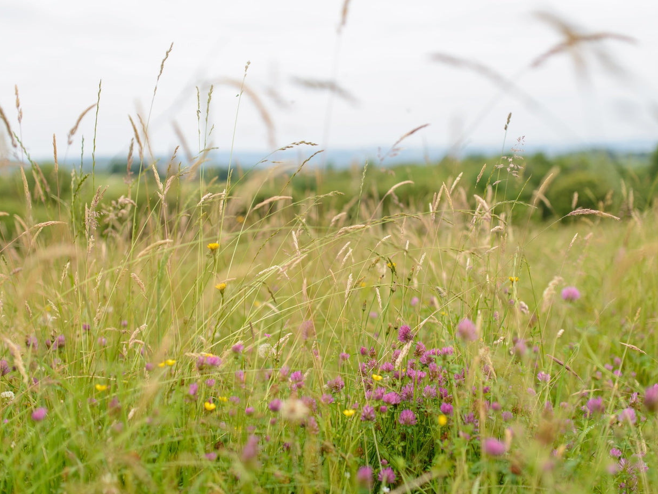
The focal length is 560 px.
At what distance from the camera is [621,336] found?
2594 millimetres

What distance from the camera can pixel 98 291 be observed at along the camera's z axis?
67.2 inches

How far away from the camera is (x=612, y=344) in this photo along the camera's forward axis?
8.50 ft

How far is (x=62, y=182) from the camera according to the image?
9.48 meters

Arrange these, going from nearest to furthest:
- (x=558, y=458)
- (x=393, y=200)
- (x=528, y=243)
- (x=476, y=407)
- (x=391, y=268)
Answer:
1. (x=558, y=458)
2. (x=476, y=407)
3. (x=391, y=268)
4. (x=528, y=243)
5. (x=393, y=200)

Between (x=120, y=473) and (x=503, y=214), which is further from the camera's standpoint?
(x=503, y=214)

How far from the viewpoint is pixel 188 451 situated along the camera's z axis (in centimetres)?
135

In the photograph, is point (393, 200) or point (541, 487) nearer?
point (541, 487)

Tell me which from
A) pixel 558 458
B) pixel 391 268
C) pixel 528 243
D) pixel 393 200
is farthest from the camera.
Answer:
pixel 393 200

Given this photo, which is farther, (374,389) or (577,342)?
(577,342)

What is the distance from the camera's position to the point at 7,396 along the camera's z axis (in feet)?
5.37

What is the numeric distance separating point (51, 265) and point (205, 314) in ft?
1.89

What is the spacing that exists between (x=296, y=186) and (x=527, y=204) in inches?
430

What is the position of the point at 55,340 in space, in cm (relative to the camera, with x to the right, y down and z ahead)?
(-86, 29, 178)

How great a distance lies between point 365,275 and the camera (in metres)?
2.00

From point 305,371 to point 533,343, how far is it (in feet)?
2.43

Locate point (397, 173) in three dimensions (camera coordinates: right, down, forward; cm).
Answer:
(147, -158, 1199)

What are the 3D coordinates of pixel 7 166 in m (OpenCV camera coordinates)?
(-1.38, -0.35, 2.42)

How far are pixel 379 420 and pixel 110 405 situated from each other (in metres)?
0.70

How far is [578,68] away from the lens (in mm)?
2127

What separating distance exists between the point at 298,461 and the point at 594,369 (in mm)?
1439

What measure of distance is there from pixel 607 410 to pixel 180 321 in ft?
4.72

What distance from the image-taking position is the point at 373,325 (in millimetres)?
2602
